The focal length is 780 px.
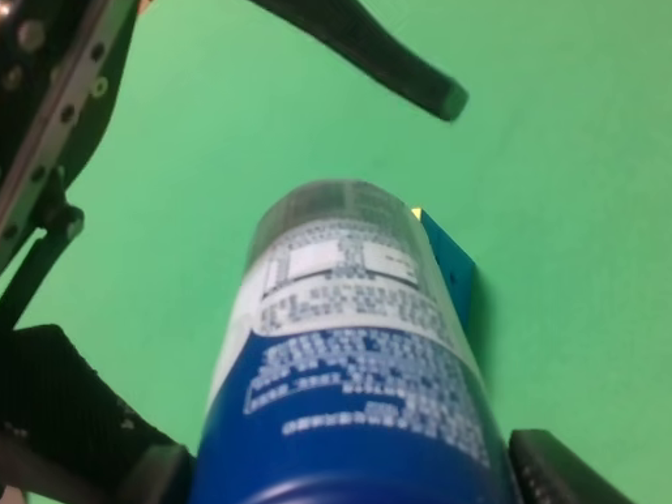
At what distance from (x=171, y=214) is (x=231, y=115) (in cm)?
8.5

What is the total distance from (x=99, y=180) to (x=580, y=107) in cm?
37.4

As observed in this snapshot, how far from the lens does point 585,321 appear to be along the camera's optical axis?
362mm

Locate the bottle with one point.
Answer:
(351, 383)

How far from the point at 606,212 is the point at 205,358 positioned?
9.52 inches

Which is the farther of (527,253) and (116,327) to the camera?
(116,327)

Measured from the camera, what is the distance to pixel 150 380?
0.487 metres

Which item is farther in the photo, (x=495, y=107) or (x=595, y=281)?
(x=495, y=107)

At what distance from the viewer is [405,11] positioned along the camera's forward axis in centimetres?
52.8

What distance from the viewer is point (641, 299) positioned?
354 mm

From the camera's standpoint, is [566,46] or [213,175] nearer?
[566,46]

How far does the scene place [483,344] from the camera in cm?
38.3

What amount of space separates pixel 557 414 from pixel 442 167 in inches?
6.28

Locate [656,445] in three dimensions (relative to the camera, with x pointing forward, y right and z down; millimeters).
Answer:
(323, 130, 79)

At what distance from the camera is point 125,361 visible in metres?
0.507

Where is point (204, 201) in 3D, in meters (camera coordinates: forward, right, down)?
(0.543, -0.091, -0.035)

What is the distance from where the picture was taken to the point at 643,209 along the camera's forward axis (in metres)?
0.374

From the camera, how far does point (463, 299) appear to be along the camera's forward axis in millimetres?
386
